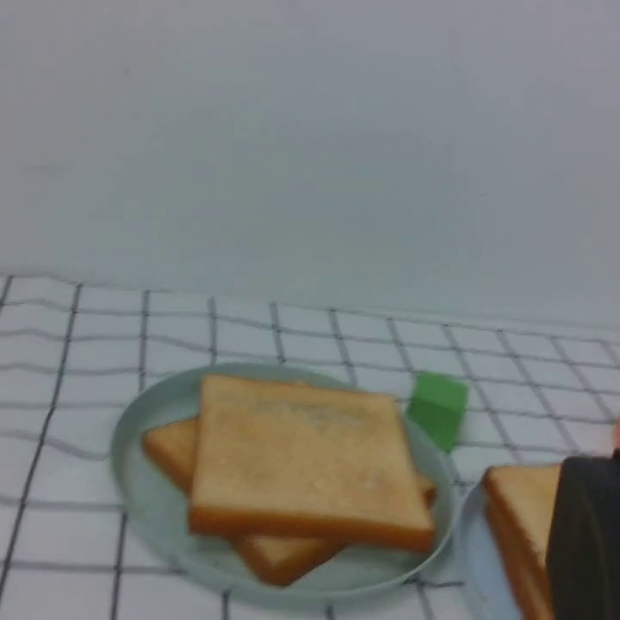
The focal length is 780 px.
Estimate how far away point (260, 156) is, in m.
0.546
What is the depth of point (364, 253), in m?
0.602
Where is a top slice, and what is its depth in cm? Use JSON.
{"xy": [305, 468], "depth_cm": 38.7}
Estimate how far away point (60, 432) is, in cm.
42.2
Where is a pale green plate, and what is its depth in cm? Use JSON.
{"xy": [366, 571], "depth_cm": 37.9}
